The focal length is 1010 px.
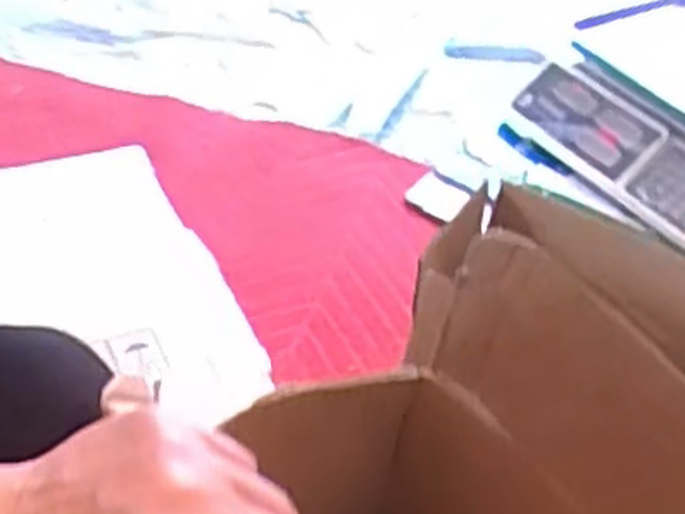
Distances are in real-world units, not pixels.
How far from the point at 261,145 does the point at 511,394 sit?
0.843m

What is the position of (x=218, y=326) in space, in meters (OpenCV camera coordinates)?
(-0.133, 0.074, 1.068)

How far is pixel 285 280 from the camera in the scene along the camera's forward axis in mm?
1075

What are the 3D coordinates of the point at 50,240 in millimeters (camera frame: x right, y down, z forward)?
(-323, -18, 1099)

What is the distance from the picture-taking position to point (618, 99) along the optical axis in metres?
1.246

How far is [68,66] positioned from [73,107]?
133 mm

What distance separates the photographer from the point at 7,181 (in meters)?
1.116

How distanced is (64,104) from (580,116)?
652 millimetres

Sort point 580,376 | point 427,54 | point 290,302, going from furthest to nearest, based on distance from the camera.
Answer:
point 427,54
point 290,302
point 580,376

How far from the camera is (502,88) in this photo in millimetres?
1551

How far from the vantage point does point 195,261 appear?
3.532 feet

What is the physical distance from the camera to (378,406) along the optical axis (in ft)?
1.557

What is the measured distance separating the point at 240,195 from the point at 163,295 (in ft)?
0.571

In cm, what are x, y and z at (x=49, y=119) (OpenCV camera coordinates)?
(-36.7, -17.2, 124.3)

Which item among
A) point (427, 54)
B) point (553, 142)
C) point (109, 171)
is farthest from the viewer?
point (427, 54)

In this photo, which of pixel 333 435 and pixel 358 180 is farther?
pixel 358 180

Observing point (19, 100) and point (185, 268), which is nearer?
point (185, 268)

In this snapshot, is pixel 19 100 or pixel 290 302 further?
pixel 19 100

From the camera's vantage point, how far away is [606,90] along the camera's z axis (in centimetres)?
125.0

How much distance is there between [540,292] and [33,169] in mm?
864

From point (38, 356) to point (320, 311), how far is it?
63.8cm

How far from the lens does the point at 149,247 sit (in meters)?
1.096

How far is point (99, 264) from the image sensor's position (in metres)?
1.089
